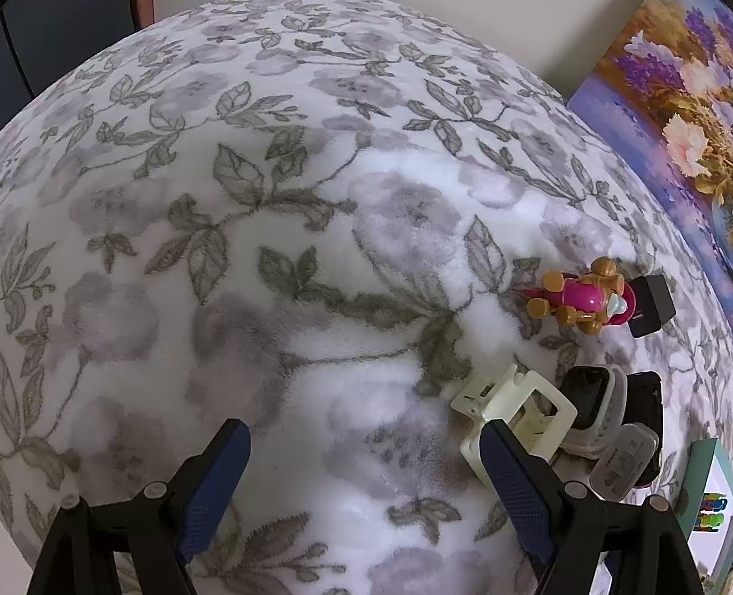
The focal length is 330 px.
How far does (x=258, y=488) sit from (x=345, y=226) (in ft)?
0.436

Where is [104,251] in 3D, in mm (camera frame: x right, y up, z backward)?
(-144, 31, -138)

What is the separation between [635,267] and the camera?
0.214 meters

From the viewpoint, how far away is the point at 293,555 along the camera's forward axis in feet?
0.342

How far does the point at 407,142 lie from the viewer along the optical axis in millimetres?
202

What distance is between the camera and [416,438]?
13.5 centimetres

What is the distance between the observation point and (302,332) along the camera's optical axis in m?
0.143

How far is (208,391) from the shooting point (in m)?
0.125

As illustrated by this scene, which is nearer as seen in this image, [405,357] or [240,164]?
[405,357]

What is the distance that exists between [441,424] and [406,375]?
1.11 inches

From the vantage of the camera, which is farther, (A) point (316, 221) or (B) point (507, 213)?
(B) point (507, 213)

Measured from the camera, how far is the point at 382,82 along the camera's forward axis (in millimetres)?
237

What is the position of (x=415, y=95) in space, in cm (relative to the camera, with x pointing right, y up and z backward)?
(4.1, 17.1, -23.6)

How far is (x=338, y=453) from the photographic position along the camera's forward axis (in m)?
0.126

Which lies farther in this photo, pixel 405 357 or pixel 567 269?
pixel 567 269

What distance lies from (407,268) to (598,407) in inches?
4.83

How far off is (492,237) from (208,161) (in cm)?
17.7

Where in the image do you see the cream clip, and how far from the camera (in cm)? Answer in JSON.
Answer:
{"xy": [514, 405], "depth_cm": 12.7}
